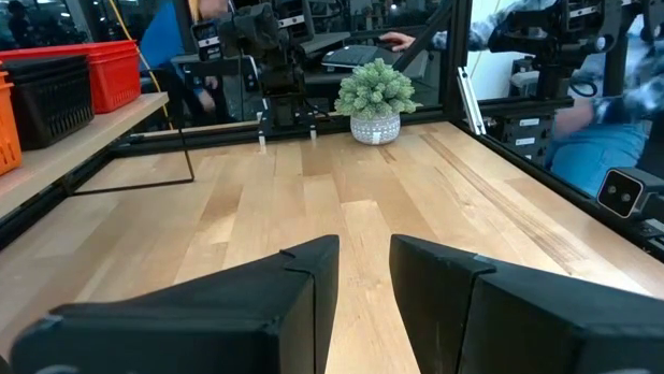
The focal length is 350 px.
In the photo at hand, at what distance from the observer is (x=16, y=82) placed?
0.268m

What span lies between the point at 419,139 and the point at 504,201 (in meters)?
0.251

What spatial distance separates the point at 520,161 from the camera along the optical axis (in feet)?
1.747

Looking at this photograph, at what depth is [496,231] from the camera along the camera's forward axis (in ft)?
1.250

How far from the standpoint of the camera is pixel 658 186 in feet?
1.144

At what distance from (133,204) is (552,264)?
0.525 m

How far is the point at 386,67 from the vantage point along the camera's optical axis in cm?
61.0

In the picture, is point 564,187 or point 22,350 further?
point 564,187

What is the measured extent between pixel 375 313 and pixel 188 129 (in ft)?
2.005

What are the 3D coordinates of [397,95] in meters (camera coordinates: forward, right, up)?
(0.594, 0.110, 0.156)

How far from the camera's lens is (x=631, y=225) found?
361mm

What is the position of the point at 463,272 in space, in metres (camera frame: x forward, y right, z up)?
(0.069, 0.026, -0.017)

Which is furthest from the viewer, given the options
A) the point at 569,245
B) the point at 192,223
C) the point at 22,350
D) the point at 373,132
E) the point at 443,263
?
the point at 373,132

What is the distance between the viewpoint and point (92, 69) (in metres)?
0.381

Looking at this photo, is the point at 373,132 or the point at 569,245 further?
the point at 373,132

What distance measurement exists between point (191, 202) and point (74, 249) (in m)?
0.145

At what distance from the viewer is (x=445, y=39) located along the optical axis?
681mm

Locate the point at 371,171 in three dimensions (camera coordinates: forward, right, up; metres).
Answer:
(0.545, 0.061, 0.024)

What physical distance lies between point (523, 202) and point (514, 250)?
4.25 inches

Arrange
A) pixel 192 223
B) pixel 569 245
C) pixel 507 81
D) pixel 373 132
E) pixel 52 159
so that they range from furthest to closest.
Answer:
1. pixel 507 81
2. pixel 373 132
3. pixel 192 223
4. pixel 569 245
5. pixel 52 159

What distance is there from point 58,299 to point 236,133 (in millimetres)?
444

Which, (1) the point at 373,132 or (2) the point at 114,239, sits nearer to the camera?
(2) the point at 114,239

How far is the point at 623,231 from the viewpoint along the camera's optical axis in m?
0.365
